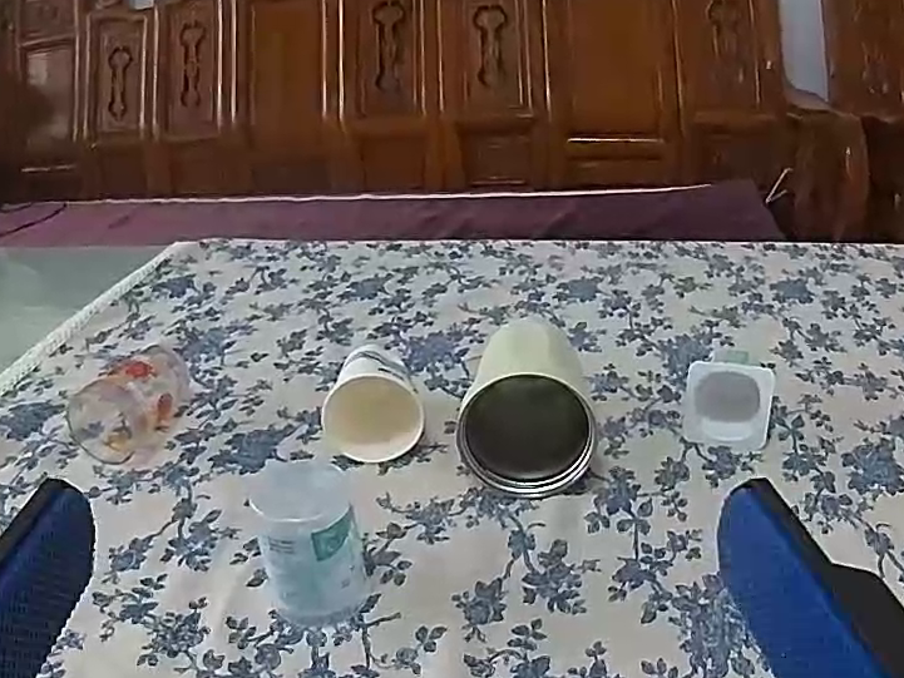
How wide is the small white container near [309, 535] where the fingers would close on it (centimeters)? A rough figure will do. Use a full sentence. The small white container near [309, 535] is roughly 5cm across.
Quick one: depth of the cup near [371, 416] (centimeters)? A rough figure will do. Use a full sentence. Relative to the camera, the cup near [371, 416] sits at a depth of 54cm.
